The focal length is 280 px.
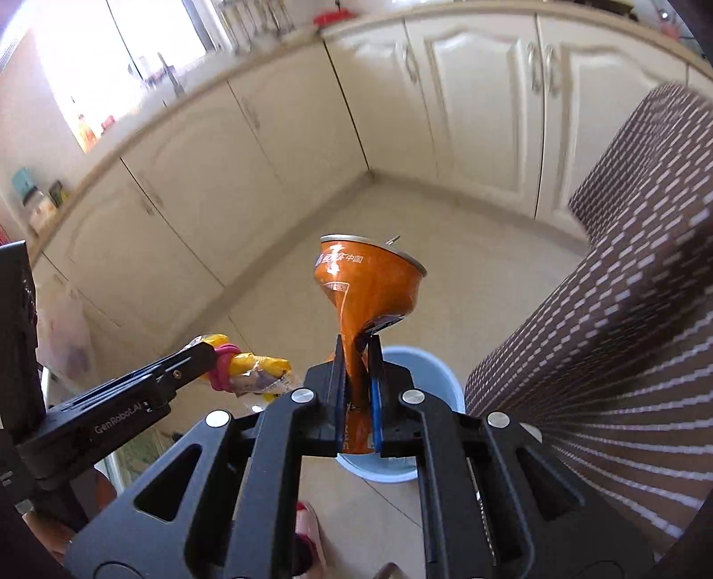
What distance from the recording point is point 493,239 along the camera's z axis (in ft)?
2.87

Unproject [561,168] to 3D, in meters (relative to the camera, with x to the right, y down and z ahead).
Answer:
(0.566, -0.297, 0.570)

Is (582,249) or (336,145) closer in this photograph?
(582,249)

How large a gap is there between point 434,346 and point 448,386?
0.882 ft

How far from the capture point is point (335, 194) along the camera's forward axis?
3.917 feet

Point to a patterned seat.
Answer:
(624, 311)

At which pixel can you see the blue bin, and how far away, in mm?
[439, 369], 432 mm

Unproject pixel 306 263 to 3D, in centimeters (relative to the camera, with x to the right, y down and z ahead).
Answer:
(-20.7, -4.1, 107.3)

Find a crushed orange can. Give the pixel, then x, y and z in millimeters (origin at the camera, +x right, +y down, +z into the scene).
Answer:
(366, 285), at (3, 4, 102)

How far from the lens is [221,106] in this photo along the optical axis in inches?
27.03

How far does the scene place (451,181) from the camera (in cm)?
95.5

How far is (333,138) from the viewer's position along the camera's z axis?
1049 mm

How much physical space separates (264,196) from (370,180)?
567 mm

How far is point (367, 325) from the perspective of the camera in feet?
0.34

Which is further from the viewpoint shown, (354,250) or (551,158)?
(551,158)

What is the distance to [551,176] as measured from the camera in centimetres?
62.0

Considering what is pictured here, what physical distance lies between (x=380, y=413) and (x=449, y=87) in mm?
876

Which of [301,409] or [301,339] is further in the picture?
[301,339]

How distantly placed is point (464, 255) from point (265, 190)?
2.449 feet

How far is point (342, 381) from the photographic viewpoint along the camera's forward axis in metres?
0.09
